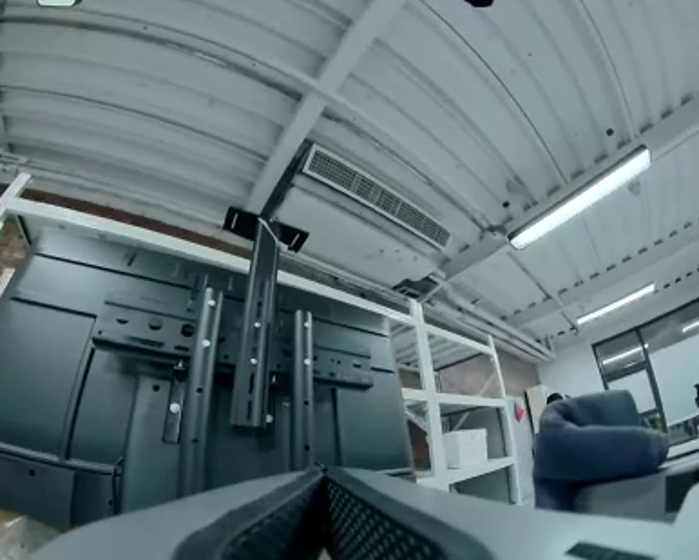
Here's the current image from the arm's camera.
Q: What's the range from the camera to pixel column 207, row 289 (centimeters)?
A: 52.3 cm
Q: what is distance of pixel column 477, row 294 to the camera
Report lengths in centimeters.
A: 320.6 cm
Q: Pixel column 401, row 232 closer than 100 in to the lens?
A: Yes
